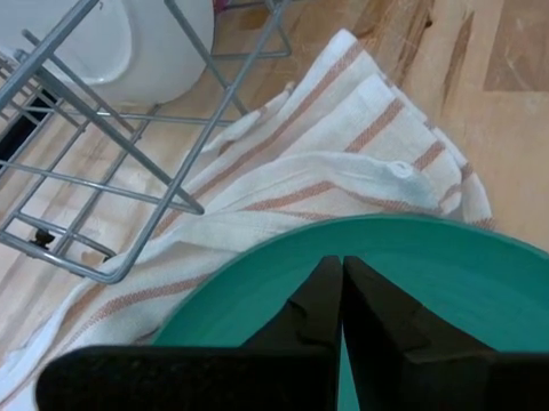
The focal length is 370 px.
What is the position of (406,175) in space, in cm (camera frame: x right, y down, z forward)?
(6.4, -1.5, 17.7)

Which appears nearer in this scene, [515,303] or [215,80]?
[515,303]

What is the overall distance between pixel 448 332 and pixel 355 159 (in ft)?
0.468

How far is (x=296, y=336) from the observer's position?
6.1 centimetres

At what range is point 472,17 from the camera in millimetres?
269

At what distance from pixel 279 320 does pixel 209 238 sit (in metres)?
0.137

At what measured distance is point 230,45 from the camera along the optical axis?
38.6 centimetres

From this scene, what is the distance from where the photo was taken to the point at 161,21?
0.759 feet

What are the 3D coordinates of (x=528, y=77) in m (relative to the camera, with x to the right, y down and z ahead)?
(0.161, -0.082, 0.225)

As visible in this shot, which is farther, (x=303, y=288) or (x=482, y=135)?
(x=482, y=135)

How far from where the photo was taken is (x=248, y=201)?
21.8 centimetres

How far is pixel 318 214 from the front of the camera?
0.193 metres

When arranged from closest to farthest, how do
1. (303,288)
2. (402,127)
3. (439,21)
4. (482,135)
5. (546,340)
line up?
(303,288) < (546,340) < (402,127) < (482,135) < (439,21)

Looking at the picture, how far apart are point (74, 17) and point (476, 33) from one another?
0.846 ft

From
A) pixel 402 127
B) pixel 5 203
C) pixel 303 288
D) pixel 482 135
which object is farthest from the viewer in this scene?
pixel 5 203

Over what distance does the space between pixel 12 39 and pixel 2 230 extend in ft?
0.634

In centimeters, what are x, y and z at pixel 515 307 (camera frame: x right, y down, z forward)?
(9.7, 4.1, 14.2)

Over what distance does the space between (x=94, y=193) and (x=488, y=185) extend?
0.317 metres

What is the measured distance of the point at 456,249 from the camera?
152 millimetres

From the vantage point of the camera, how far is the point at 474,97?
0.768ft

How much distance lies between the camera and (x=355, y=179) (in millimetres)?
196

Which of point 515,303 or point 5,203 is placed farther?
point 5,203
